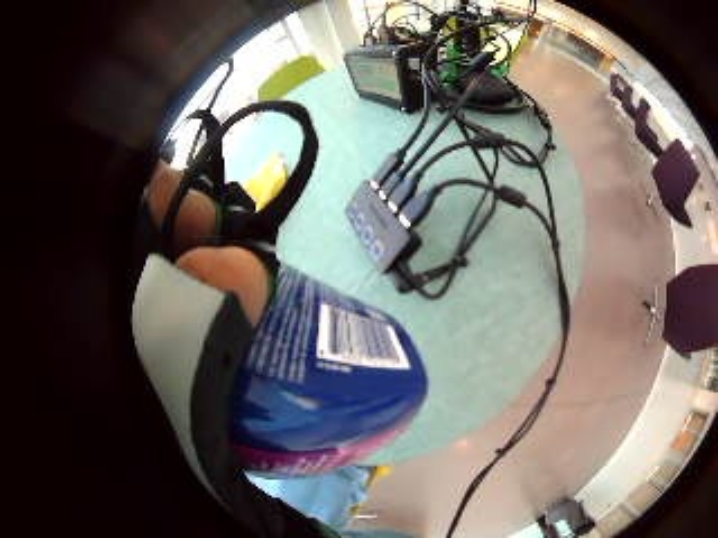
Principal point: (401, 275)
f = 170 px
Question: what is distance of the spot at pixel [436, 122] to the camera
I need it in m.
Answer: 0.169 m from the camera.

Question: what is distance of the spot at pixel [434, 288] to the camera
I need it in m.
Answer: 0.149 m from the camera.

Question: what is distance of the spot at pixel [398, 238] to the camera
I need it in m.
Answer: 0.115 m from the camera.

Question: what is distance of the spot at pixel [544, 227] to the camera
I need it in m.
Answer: 0.137 m from the camera.

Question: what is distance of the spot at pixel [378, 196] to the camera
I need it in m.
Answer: 0.132 m from the camera.

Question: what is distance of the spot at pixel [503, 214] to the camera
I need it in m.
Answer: 0.146 m from the camera.

